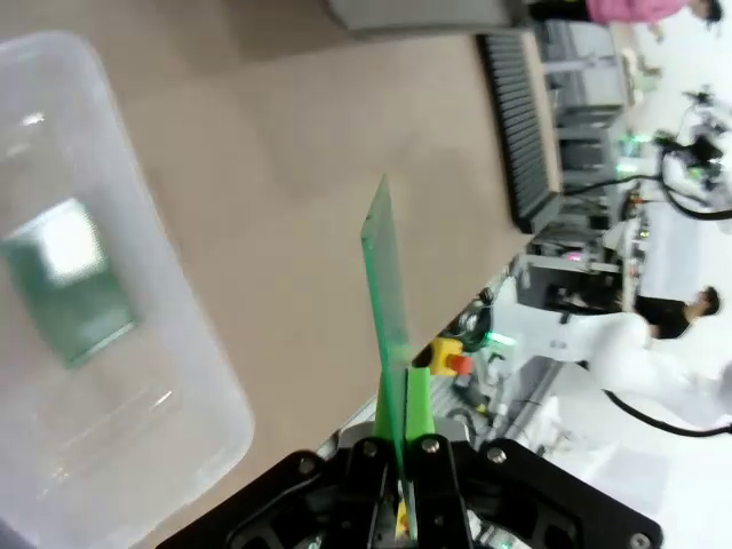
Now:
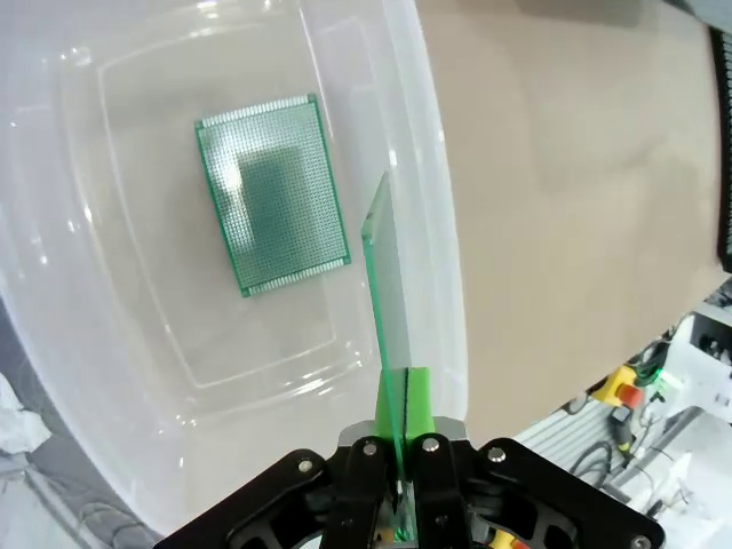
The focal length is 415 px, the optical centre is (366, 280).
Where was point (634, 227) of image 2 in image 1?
[402, 222]
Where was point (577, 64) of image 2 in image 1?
[314, 98]
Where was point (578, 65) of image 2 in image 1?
[315, 99]
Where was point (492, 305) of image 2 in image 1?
[274, 325]
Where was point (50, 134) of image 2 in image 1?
out of view
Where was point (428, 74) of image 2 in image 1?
[141, 177]
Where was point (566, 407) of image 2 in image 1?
hidden
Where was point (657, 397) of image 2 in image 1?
[495, 357]
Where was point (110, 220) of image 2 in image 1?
out of view
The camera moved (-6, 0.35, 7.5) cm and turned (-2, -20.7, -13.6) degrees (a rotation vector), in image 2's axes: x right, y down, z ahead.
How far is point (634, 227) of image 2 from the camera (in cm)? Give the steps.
In image 1: (402, 222)
Lens distortion: too large to triangulate
Depth by eye ≈ 41.8 cm
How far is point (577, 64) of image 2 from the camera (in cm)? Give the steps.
In image 1: (314, 98)
Lens distortion: too large to triangulate
Depth by eye ≈ 32.8 cm
